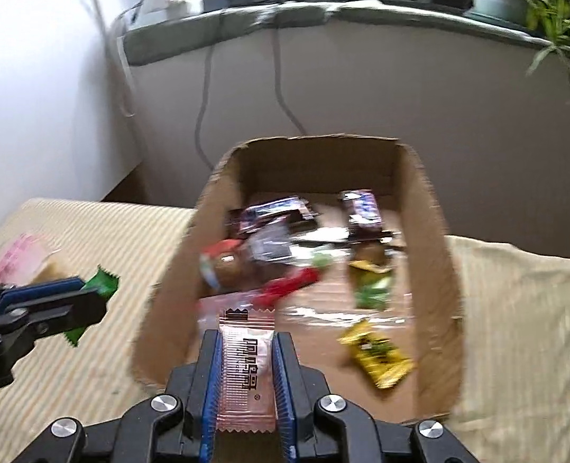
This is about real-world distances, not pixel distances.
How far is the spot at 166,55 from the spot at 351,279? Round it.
55 cm.
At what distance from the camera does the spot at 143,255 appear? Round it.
30 cm.
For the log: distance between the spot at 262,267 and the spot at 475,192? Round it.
50 cm.
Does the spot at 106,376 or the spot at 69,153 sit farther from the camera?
The spot at 69,153.
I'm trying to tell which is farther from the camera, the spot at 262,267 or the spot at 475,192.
The spot at 475,192.
